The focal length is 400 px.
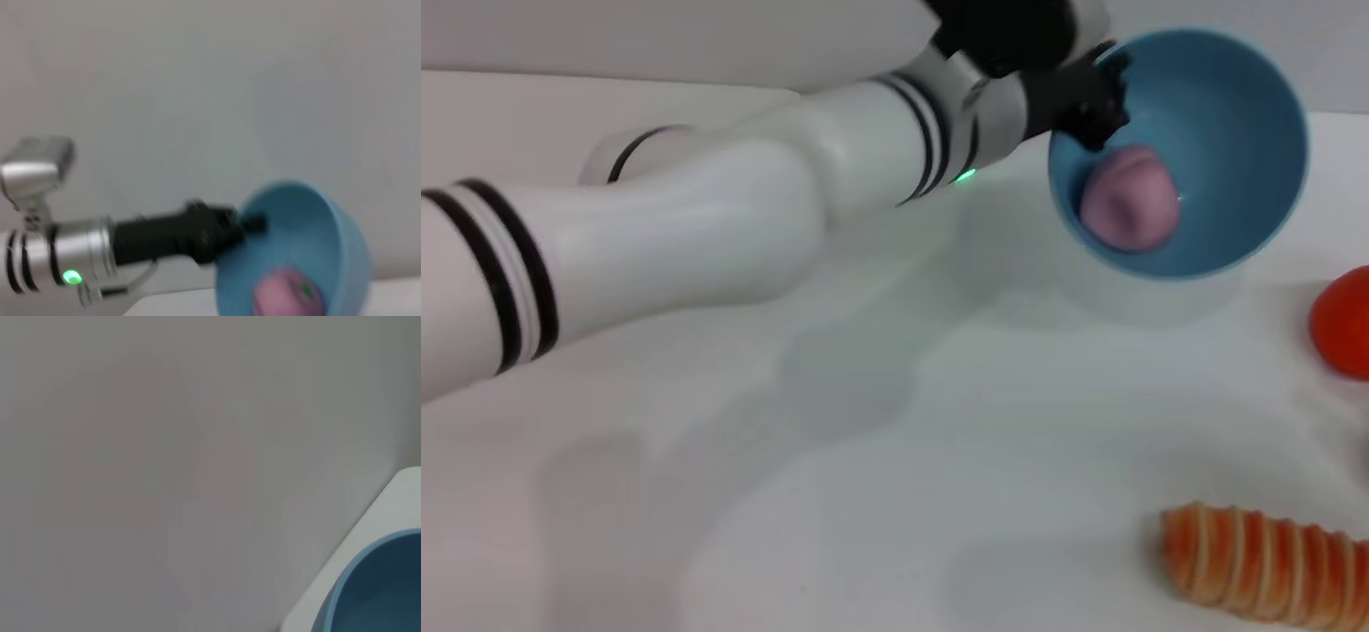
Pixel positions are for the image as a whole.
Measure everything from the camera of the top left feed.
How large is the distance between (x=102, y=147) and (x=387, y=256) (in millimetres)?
516

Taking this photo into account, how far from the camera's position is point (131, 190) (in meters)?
0.76

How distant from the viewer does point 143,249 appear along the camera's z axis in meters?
0.40

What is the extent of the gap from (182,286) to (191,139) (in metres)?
0.33

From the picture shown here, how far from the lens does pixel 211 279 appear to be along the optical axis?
0.76 meters

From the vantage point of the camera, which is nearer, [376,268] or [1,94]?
[376,268]

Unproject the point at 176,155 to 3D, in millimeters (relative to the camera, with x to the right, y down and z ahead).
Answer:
(-66, -6, 680)

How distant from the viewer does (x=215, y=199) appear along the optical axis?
2.236ft

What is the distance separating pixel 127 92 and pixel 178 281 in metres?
0.39

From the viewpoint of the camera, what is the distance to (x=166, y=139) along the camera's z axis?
675 millimetres

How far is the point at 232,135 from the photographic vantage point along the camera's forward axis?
605mm

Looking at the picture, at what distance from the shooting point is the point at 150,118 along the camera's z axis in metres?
0.67

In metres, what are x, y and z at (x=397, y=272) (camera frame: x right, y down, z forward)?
(0.257, 0.160, 0.566)

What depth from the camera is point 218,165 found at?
0.65 m

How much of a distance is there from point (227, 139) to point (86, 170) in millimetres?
330

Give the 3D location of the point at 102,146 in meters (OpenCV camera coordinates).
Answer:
(-0.210, -0.023, 0.751)

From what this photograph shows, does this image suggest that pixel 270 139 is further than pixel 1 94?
No

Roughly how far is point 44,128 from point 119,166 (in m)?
0.18

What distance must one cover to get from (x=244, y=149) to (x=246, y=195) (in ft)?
0.26

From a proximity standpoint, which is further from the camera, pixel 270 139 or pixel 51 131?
pixel 51 131

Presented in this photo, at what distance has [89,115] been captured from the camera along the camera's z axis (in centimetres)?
73.0
